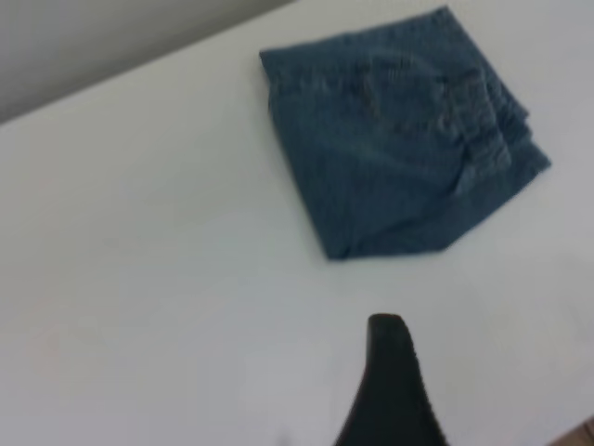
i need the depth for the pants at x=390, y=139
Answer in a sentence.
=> The z-distance from the camera to the pants at x=390, y=139 is 0.622 m.
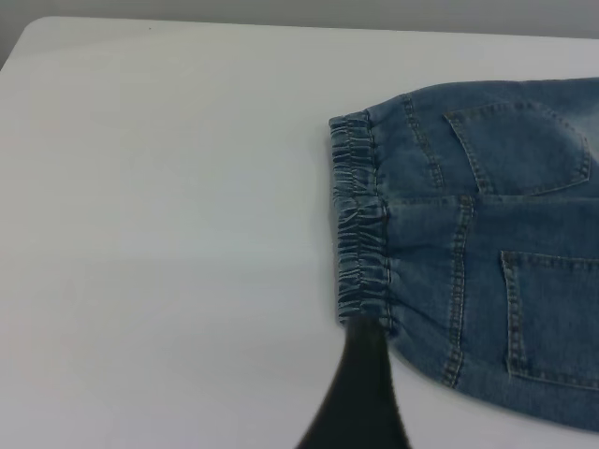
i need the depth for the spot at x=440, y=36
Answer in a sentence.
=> The z-distance from the camera to the spot at x=440, y=36 is 0.713 m.
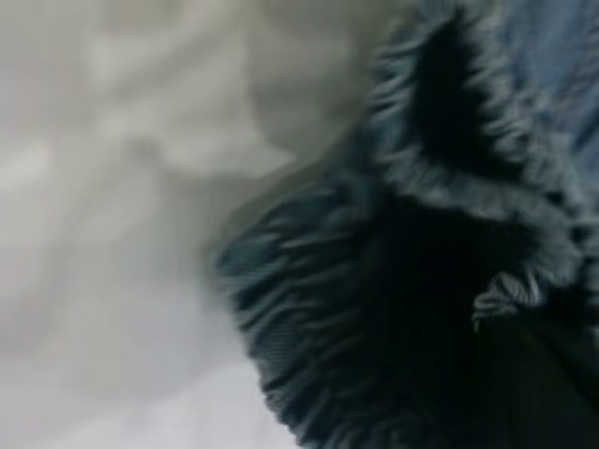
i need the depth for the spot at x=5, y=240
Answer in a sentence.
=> The z-distance from the camera to the spot at x=5, y=240 is 0.135 m.
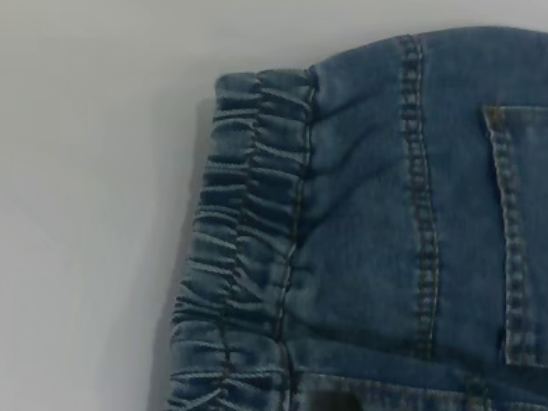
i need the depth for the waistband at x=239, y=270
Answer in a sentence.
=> The z-distance from the camera to the waistband at x=239, y=270 is 0.324 m.
